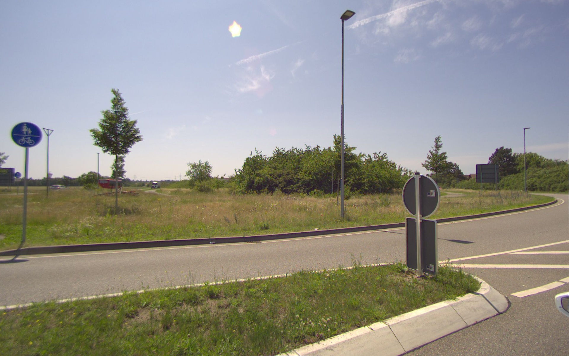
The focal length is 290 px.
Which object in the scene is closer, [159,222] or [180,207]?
[159,222]

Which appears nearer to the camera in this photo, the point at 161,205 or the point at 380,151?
the point at 161,205

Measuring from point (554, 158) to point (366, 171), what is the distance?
57741 mm

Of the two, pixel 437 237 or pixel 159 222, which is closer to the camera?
pixel 437 237

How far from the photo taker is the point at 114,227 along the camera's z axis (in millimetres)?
8705

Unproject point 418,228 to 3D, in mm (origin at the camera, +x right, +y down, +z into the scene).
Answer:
(1897, 671, 4193)

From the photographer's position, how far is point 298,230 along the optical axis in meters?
9.43

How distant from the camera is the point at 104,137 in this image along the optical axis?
1244 centimetres

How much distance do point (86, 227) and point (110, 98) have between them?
7.04m

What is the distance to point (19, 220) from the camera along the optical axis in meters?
10.2

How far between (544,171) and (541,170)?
2476 millimetres

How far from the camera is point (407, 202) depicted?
438 centimetres

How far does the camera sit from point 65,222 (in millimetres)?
8650

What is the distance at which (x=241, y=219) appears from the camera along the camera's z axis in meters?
10.8

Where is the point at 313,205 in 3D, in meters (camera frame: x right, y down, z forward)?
(1.35, 1.22, 14.47)

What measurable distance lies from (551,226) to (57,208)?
1898cm

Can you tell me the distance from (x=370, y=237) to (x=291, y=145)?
43678mm

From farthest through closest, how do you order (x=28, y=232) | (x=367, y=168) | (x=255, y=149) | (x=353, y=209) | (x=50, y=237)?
(x=255, y=149) → (x=367, y=168) → (x=353, y=209) → (x=28, y=232) → (x=50, y=237)

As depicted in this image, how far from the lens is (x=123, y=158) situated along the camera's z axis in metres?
48.5

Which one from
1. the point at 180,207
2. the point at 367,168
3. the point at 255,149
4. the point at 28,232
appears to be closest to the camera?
the point at 28,232

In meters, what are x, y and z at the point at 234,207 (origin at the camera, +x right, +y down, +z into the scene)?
(-2.25, 1.14, 12.70)

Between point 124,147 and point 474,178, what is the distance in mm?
53398

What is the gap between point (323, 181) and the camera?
4545cm
